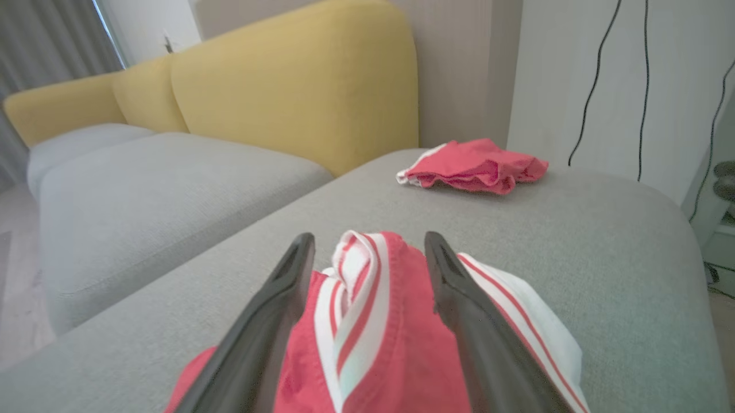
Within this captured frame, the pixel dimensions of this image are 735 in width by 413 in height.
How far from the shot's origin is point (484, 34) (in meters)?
0.67

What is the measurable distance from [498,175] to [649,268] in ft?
0.56

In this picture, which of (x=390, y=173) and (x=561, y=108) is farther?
(x=561, y=108)

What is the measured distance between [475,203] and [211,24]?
1.66 metres

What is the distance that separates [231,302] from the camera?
0.837ft

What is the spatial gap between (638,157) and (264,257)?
3.392ft

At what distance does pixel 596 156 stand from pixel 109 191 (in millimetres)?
1316

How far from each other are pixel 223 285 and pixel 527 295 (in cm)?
26.6

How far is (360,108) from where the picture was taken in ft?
2.15

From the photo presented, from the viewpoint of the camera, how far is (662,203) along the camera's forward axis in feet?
1.19

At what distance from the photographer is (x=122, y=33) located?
2157 millimetres

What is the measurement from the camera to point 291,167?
66.5 centimetres

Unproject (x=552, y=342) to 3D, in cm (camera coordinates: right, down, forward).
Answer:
(9.4, 6.3, 14.0)

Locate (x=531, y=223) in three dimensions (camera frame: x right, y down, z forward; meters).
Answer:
(0.188, 0.005, 0.319)

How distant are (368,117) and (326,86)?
11.9 centimetres

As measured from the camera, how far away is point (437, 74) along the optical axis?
2.573 feet

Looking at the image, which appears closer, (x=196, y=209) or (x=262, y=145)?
(x=196, y=209)

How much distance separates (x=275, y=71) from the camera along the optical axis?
724 millimetres

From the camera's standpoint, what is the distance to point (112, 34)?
234.5 cm

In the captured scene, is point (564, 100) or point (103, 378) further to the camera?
point (564, 100)

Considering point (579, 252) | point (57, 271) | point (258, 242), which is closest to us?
point (579, 252)

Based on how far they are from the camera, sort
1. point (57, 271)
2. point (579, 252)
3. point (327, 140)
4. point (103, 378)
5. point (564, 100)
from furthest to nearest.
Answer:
point (564, 100) > point (327, 140) > point (57, 271) > point (579, 252) > point (103, 378)

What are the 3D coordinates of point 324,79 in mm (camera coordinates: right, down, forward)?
(-98, -318, 632)
